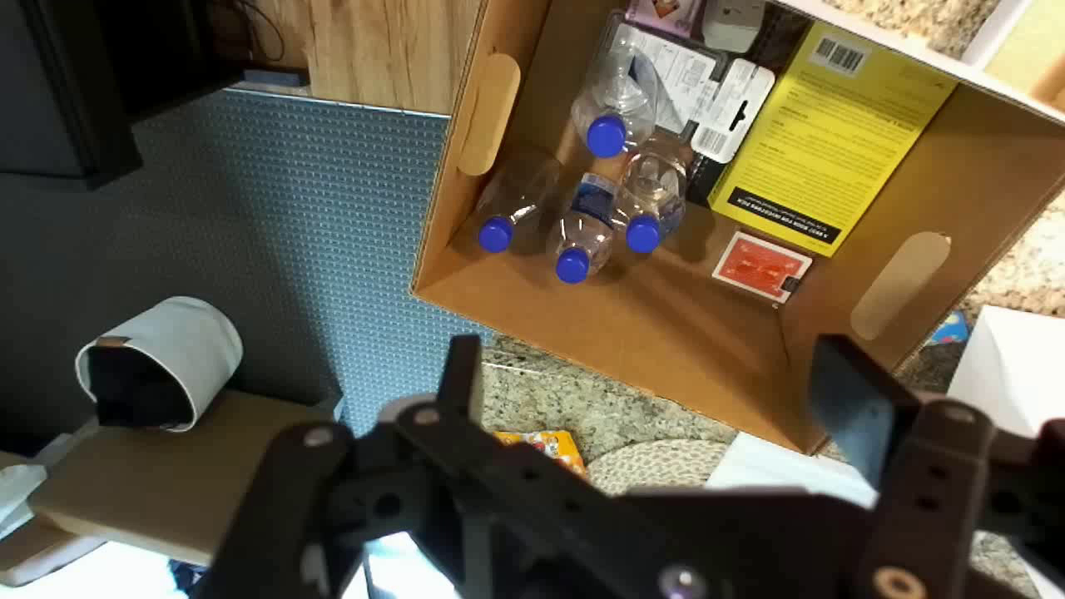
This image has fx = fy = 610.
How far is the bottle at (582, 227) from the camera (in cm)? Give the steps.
Physical size ≈ 5.7 cm
Opposite edges: (556, 227), (613, 229)
Size in the image = sqrt((613 - 556)^2 + (229 - 227)^2) = 57 px
Depth = focal length * physical size / size in the image = 610 * 5.7 / 57 = 61.0 cm
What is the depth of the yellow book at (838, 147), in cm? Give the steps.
Physical size ≈ 14.1 cm
Opposite edges: (766, 103), (887, 177)
Size in the image = sqrt((887 - 766)^2 + (177 - 103)^2) = 142 px
Depth = focal length * physical size / size in the image = 610 * 14.1 / 142 = 60.6 cm
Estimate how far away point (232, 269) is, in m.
2.047
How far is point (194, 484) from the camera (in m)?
1.929
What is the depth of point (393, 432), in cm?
11.4
